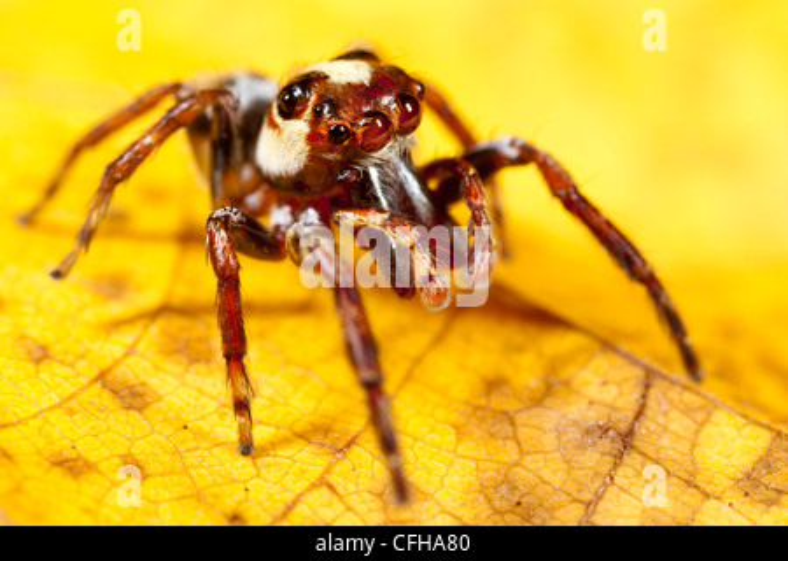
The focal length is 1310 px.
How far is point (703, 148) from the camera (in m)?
0.036
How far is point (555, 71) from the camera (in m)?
0.037
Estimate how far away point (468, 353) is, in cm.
2.9
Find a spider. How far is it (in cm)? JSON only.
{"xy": [324, 186], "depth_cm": 2.9}
